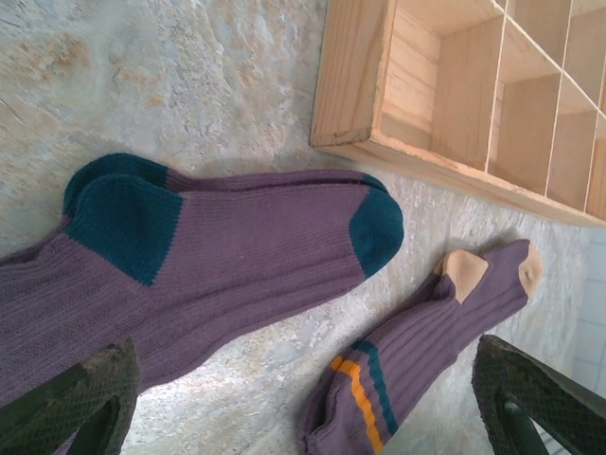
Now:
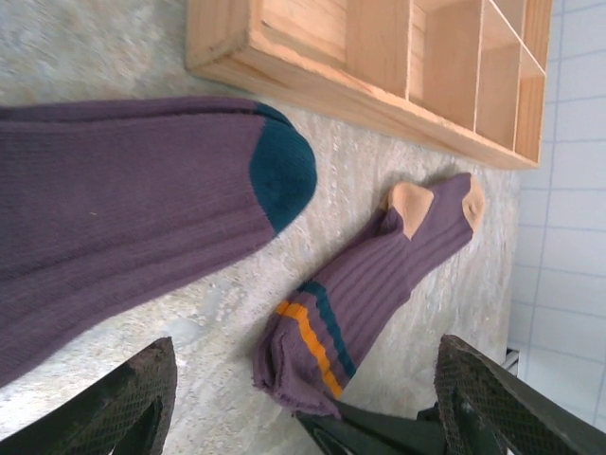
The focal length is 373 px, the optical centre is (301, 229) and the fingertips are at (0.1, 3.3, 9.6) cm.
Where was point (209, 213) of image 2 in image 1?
[317, 260]
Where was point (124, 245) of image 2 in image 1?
[257, 282]
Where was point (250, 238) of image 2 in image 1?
[345, 281]
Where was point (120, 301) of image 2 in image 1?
[249, 324]
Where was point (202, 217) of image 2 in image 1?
[312, 262]
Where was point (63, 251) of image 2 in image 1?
[220, 283]
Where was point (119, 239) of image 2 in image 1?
[255, 277]
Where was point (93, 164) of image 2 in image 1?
[246, 220]
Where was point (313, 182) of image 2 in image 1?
[400, 238]
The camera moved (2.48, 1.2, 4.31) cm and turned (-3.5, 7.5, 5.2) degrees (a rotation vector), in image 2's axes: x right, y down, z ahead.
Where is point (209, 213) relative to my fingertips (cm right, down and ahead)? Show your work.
Same point in image 1: (317, 260)
Lens distortion: small
Corrected for the turn = (317, 260) rotated by (3.5, -7.5, -5.2) degrees = (270, 238)
Parallax in x = 270 − 209 = 61 px
Pixels from centre = 270 − 301 = -31 px
Depth = (focal length × move right − pixels from centre × move ahead) ÷ parallax = (373 × 2.48 − (-31) × 4.31) ÷ 61 = (925.04 − (-133.61)) ÷ 61 = 1058.65 ÷ 61 = 17.4 cm
Right of the camera = (x − centre x) × depth ÷ focal length = (209 − 301) × 17.4 ÷ 373 = -4.3 cm
Down from the camera = (y − centre y) × depth ÷ focal length = (213 − 229) × 17.4 ÷ 373 = -0.7 cm
From the fingertips = (right, down, depth) − fingertips = (-4.3, -0.7, 17.4) − (0.1, 3.3, 9.6) = (-4.4, -4.0, 7.8) cm
Between the fingers? no
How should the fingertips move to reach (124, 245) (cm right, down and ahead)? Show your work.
Same point in image 1: (257, 282)
Lens distortion: small
Corrected for the turn = (257, 282) rotated by (3.5, -7.5, -5.2) degrees = (211, 266)
Parallax in x = 211 − 124 = 87 px
Pixels from centre = 211 − 301 = -90 px
Depth = (focal length × move right − pixels from centre × move ahead) ÷ parallax = (373 × 2.48 − (-90) × 4.31) ÷ 87 = (925.04 − (-387.9)) ÷ 87 = 1312.94 ÷ 87 = 15.1 cm
Right of the camera = (x − centre x) × depth ÷ focal length = (124 − 301) × 15.1 ÷ 373 = -7.2 cm
Down from the camera = (y − centre y) × depth ÷ focal length = (245 − 229) × 15.1 ÷ 373 = 0.6 cm
From the fingertips = (right, down, depth) − fingertips = (-7.2, 0.6, 15.1) − (0.1, 3.3, 9.6) = (-7.3, -2.7, 5.5) cm
Between the fingers? no
